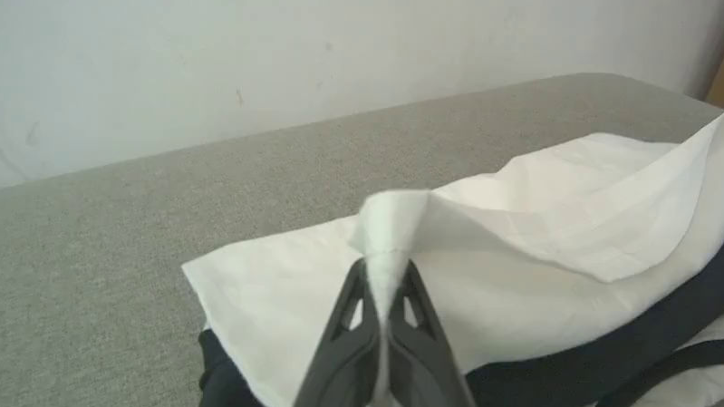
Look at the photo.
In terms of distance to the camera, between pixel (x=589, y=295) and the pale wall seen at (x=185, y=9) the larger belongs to the pale wall seen at (x=185, y=9).
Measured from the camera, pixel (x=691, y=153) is 24.4 centimetres away.
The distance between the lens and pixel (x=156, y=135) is 56.9 centimetres.
